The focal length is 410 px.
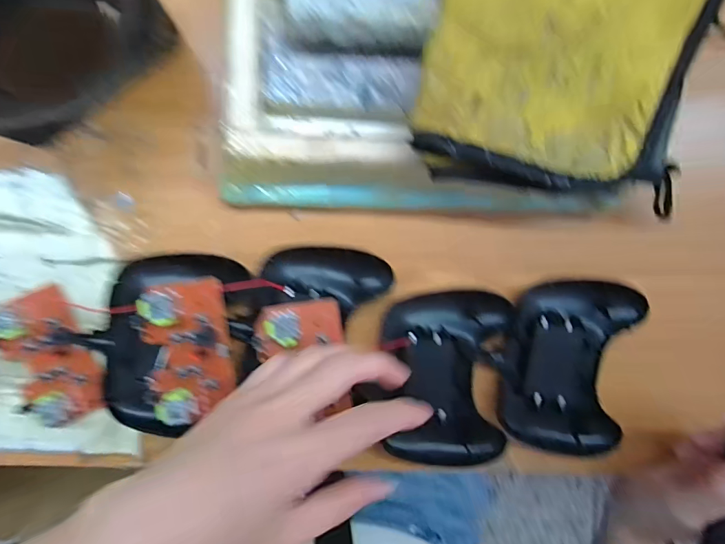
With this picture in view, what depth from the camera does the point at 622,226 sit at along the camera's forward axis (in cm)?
30.7

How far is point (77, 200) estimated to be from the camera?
261 millimetres

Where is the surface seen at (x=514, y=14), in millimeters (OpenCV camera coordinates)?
(77, -132, 218)

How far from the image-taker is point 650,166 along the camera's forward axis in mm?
268

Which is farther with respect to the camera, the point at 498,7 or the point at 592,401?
the point at 592,401

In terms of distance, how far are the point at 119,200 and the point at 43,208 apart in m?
0.051

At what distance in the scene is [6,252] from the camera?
25.9 cm

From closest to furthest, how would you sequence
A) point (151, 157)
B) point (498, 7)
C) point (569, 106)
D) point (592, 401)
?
point (498, 7) → point (569, 106) → point (151, 157) → point (592, 401)

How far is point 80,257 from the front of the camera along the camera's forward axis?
0.868ft

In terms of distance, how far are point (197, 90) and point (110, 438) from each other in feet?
0.816

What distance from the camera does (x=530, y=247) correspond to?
0.307m

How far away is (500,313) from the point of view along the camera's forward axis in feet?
0.962

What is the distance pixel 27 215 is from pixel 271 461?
0.240 m

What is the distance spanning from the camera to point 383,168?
0.251 meters

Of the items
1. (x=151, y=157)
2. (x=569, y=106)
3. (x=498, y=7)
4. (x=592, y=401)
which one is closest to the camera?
(x=498, y=7)

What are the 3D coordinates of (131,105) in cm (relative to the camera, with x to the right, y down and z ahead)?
(-15.6, -11.3, 26.4)

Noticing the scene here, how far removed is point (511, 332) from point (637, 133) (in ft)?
0.460

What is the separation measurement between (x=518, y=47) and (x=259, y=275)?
0.198 metres

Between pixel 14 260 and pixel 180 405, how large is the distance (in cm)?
15.4

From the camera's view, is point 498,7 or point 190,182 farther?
point 190,182

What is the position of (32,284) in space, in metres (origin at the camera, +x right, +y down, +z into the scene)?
(-0.226, 0.008, 0.261)

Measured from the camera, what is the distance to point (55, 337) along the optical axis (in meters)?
0.257
